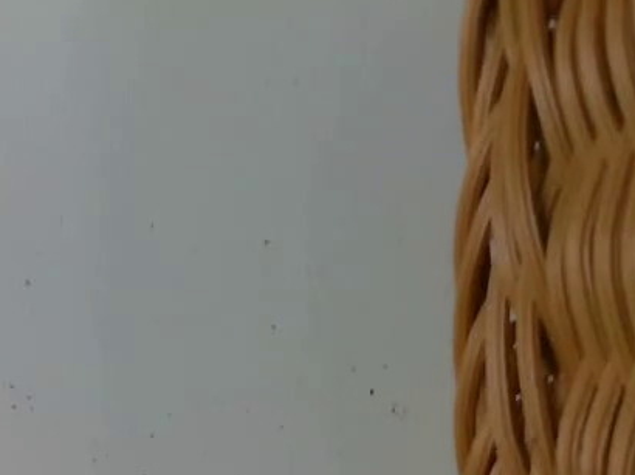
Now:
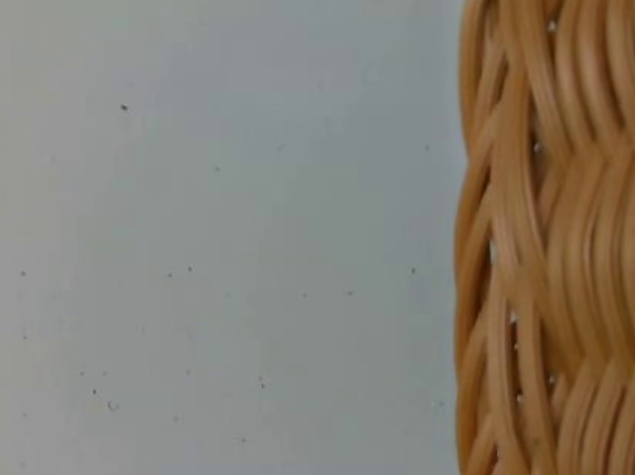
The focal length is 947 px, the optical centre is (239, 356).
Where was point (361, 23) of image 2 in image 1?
out of view
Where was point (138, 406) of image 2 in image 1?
[445, 406]
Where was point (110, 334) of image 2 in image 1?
[399, 307]
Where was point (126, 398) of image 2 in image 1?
[426, 396]
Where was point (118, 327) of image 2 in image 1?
[410, 295]
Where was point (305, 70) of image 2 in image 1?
out of view
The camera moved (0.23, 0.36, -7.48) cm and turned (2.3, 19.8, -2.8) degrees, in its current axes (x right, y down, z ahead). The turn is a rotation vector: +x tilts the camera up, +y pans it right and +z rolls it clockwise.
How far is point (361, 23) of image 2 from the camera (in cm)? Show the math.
In image 1: out of view, so can't triangulate
Estimated depth: about 29.0 cm
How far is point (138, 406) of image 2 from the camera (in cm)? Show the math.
In image 1: (445, 406)
Lens distortion: small
With the camera's turn undone = (445, 406) rotated by (-2.3, -19.8, 2.8) degrees = (110, 446)
Shift in y = 446 - 406 = 40 px
Pixels from centre = 446 - 356 = 90 px
Depth = (focal length * move down - pixels from centre * move ahead) / shift = (947 * 0.36 - 90 * (-7.48)) / 40 = (340.92 - (-673.2)) / 40 = 1014.12 / 40 = 25.4 cm
